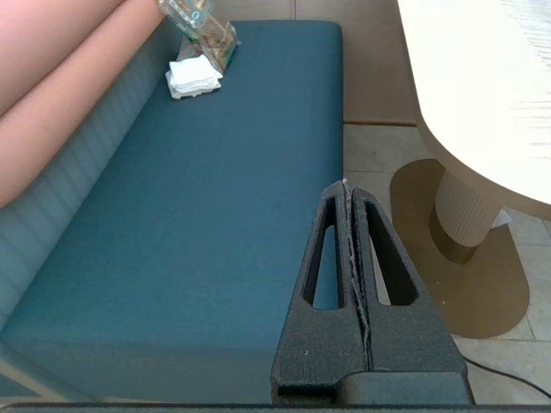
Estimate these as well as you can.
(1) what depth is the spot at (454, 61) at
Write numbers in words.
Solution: Fifty centimetres.
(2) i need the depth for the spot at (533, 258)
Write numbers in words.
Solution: One hundred thirteen centimetres.
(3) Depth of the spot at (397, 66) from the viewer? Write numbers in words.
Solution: One hundred forty-six centimetres.
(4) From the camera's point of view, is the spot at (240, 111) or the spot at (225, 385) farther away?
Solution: The spot at (240, 111).
